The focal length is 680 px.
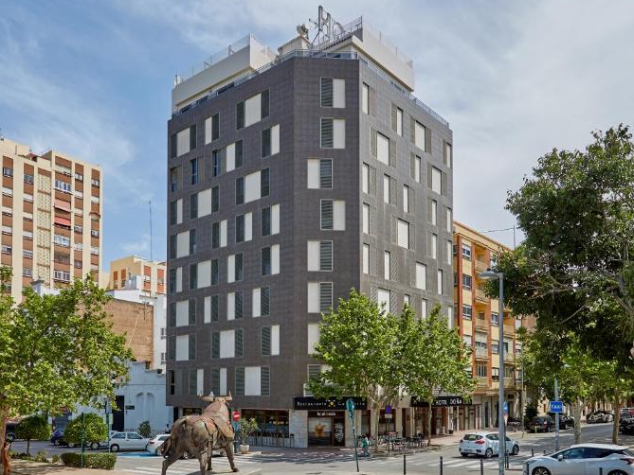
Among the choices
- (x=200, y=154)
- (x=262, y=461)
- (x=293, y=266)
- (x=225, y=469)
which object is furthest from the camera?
(x=200, y=154)

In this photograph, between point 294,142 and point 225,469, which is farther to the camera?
point 294,142

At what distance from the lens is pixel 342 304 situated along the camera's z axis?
43.1m

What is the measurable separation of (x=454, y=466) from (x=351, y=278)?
60.0 feet

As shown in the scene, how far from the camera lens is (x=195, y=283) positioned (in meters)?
57.8

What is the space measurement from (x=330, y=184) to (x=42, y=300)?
82.9 ft

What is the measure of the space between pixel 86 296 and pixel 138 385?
35.9m

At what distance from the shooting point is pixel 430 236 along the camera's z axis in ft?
193

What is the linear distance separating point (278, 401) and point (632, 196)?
35.1m

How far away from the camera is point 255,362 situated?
50.8 m

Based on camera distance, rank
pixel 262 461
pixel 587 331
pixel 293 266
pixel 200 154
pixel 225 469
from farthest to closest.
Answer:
1. pixel 200 154
2. pixel 293 266
3. pixel 262 461
4. pixel 225 469
5. pixel 587 331

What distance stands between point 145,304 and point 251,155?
1198 inches

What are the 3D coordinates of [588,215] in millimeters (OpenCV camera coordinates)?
(7311, -598, 18179)

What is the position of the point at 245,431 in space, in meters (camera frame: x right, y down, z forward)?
(-5.00, 13.69, 47.31)

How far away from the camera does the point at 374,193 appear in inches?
2047

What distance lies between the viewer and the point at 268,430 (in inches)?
1941

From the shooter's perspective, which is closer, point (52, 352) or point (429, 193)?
point (52, 352)

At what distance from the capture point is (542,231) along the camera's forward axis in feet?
62.0

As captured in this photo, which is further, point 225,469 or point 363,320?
point 363,320

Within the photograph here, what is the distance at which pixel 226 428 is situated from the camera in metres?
23.1

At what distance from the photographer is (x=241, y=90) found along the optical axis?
55899mm

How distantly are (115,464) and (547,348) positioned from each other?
22567 millimetres

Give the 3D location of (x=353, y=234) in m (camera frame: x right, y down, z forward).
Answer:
(2.64, -0.23, 49.71)
